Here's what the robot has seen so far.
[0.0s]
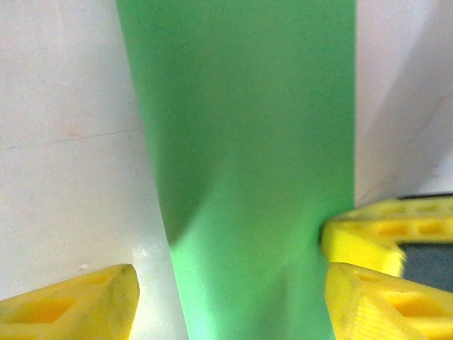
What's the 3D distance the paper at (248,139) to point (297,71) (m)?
0.031
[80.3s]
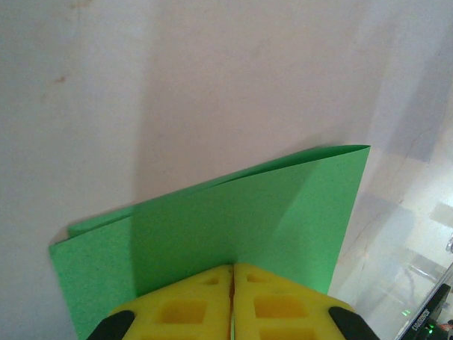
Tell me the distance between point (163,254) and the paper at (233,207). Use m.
0.022
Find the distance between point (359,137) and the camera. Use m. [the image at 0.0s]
0.127
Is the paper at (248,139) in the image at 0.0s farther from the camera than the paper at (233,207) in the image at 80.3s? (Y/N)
Y
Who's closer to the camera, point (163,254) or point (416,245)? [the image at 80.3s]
point (163,254)
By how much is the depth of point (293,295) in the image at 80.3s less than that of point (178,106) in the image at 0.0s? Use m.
0.024
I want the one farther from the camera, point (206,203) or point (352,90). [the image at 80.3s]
point (352,90)
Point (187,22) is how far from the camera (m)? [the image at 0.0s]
0.088
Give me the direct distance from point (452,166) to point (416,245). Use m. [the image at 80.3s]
0.071
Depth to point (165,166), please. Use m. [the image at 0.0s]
0.097
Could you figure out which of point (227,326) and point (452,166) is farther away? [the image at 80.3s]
point (452,166)
